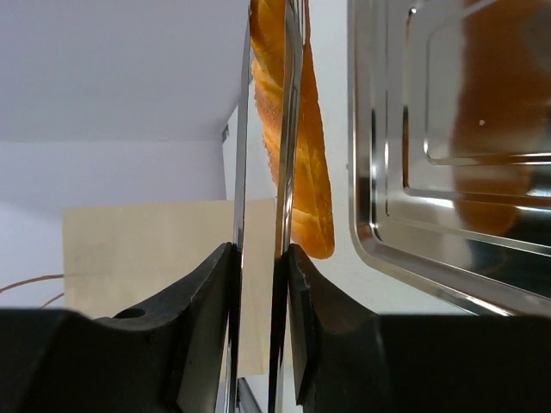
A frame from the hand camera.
Need depth of the bread loaf from the camera. (in m)
Not visible? Then just say 'none'.
0.152
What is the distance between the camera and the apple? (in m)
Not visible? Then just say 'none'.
none
Camera-wise, the surface at x=110, y=183 or the surface at x=216, y=111, which is closer?
surface at x=216, y=111
Which one's nearer, the surface at x=16, y=90 or the surface at x=509, y=171?
surface at x=509, y=171
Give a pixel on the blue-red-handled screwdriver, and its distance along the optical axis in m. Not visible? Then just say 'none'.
none
